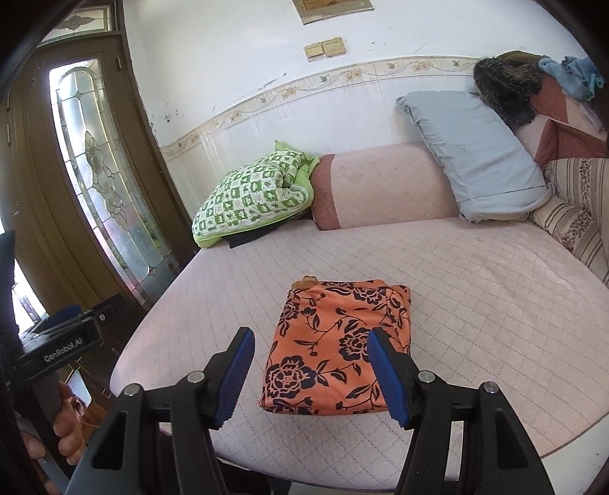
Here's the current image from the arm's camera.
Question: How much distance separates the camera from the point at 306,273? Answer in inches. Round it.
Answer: Around 25 inches

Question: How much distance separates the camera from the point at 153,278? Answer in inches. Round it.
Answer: Around 42 inches

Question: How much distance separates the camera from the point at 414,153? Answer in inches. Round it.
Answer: Around 27 inches

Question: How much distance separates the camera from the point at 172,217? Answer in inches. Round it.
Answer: Around 47 inches

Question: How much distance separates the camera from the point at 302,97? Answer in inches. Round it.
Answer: Around 33 inches

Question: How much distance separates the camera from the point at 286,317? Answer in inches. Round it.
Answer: Around 17 inches

